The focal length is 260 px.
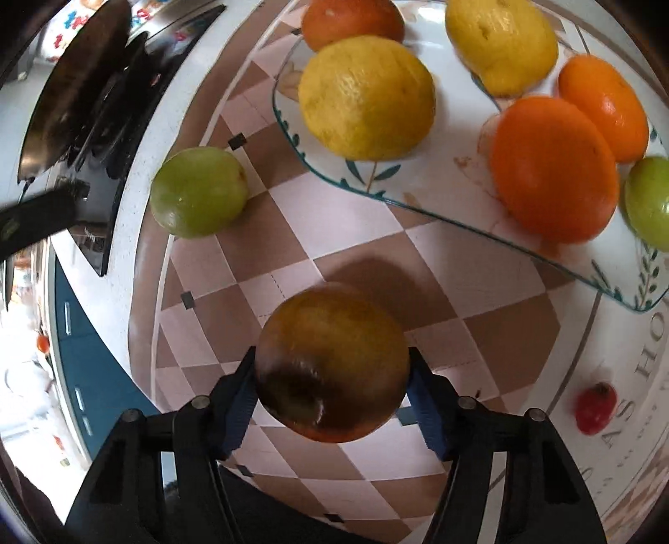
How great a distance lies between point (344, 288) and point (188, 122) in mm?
212

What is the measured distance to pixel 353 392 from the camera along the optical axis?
79 millimetres

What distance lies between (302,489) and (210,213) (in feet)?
0.66

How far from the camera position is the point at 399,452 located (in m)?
0.13

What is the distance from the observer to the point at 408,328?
0.13 meters

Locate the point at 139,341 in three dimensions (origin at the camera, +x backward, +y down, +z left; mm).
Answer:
(-203, 58, 197)

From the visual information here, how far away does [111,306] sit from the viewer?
0.23 m

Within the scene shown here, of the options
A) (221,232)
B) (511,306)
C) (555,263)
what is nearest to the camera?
(555,263)

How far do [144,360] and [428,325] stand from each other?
25.9 cm

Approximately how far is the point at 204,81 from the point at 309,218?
0.20 metres

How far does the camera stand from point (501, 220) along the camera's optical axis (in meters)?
0.09

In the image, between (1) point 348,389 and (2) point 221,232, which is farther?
(2) point 221,232

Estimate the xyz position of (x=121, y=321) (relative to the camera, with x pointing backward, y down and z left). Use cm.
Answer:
(-21.6, 4.2, 23.7)

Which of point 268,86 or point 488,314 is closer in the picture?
point 488,314

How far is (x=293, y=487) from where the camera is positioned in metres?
0.15

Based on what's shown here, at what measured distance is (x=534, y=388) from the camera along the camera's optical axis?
104mm

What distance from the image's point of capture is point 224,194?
0.12 meters

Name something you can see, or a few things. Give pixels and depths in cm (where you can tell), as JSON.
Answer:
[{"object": "small red fruit", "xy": [595, 402]}, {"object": "brown-yellow apple", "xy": [333, 362], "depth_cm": 8.0}]
